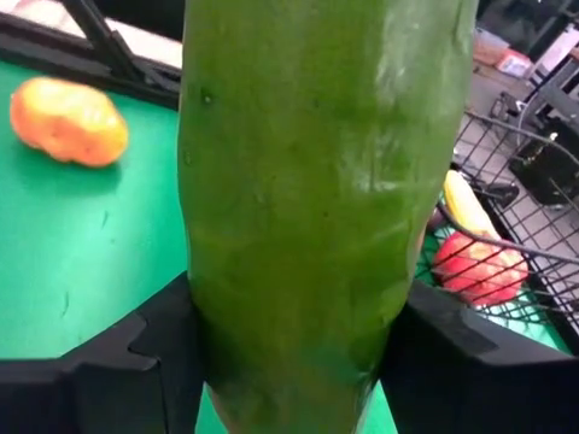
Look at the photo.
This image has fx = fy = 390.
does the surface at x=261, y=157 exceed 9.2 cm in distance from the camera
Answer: No.
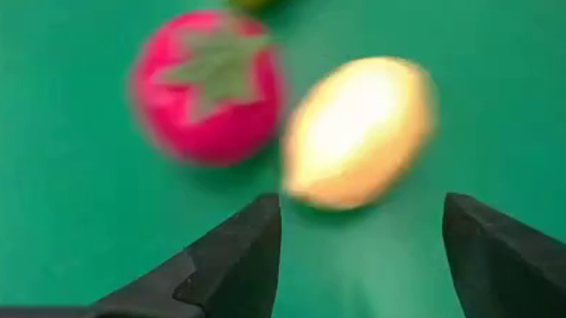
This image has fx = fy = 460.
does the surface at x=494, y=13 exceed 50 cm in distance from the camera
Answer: No.
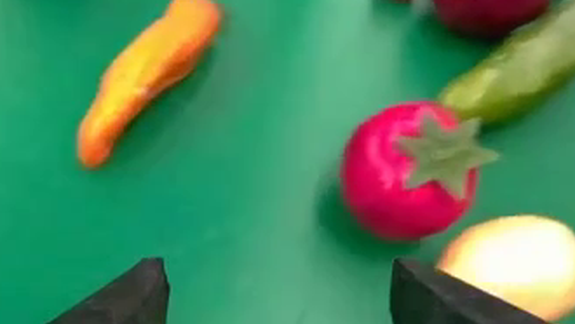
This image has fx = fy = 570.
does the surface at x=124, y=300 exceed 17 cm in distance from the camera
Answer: No.
